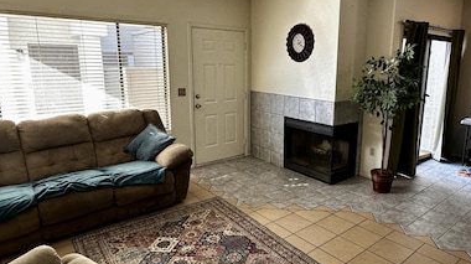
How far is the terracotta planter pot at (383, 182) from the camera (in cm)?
377.5
